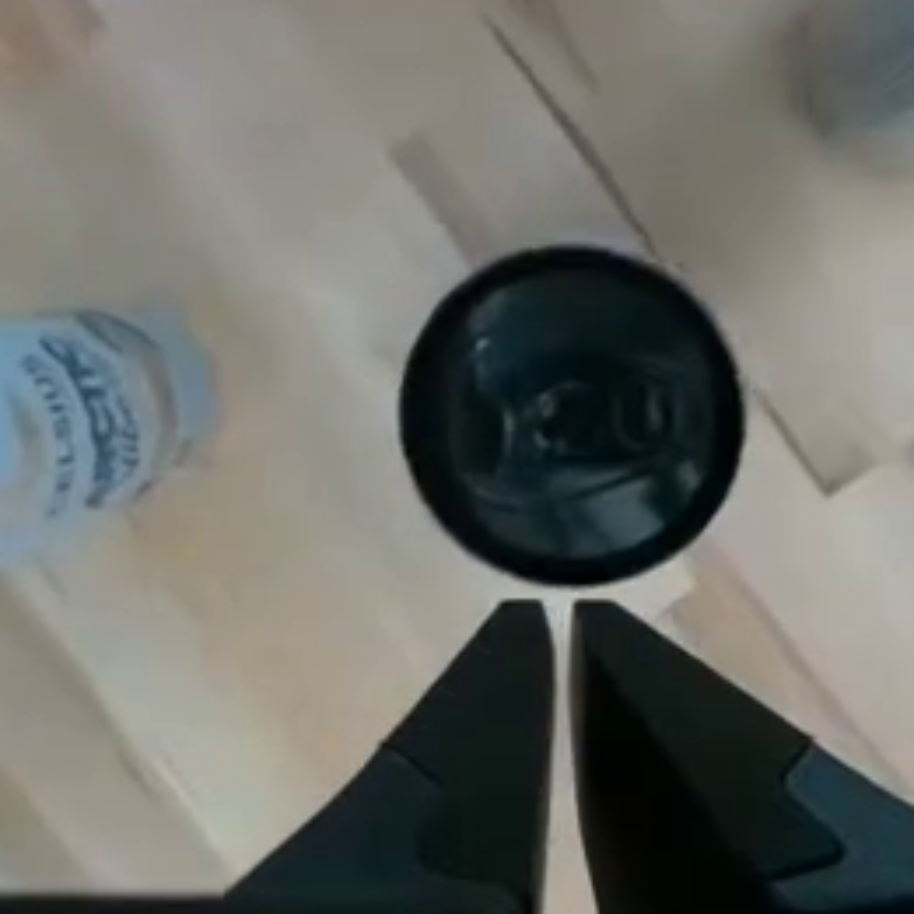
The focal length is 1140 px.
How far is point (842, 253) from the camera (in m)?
0.317
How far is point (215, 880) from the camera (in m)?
0.372
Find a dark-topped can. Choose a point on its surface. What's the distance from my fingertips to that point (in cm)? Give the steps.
Where the fingertips would meet: at (578, 656), depth ≈ 10.9 cm
Dark-topped can: at (572, 421), depth ≈ 18.0 cm
Ahead = object depth - fingertip depth = 18.0 - 10.9 = 7.1 cm
Right of the fingertips ≈ 0.6 cm
Down from the fingertips ≈ -2.5 cm
Straight-line distance = √(ahead² + right² + down²) = √(7.1² + 0.6² + (-2.5)²) = 7.6 cm
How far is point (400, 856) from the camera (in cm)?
6.1
